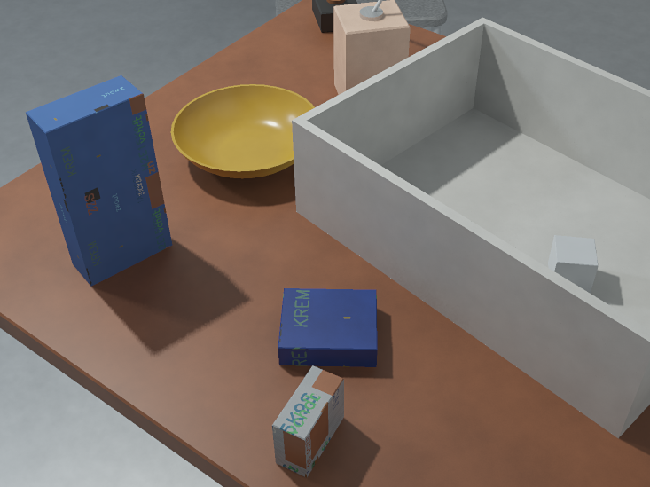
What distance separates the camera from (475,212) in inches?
35.01

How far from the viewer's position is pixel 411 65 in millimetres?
893

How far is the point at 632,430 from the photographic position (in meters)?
0.690

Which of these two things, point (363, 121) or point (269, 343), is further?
point (363, 121)

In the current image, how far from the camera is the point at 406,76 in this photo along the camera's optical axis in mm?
898

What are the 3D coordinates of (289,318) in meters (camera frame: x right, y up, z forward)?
(-0.032, -0.068, 0.752)

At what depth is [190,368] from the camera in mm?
744

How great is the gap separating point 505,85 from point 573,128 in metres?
0.099

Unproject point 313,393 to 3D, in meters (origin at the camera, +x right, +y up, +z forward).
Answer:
(-0.009, -0.119, 0.656)

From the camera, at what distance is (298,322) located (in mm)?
748

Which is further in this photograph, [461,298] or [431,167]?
[431,167]

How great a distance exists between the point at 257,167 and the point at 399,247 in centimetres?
24.0

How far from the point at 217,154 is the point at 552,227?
0.390 metres

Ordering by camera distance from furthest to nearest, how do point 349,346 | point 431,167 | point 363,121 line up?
1. point 431,167
2. point 363,121
3. point 349,346

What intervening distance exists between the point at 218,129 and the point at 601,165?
450mm

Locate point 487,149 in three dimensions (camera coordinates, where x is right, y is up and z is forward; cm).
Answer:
(19.2, 11.1, 97.1)

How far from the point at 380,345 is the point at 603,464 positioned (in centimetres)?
21.5

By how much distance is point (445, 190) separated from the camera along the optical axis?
3.009 ft

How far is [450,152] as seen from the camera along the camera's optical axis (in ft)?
3.176

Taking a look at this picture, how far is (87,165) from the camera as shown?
2.419 ft

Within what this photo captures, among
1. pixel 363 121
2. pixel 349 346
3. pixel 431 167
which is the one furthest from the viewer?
pixel 431 167

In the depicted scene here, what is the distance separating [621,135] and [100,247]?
55.8 cm
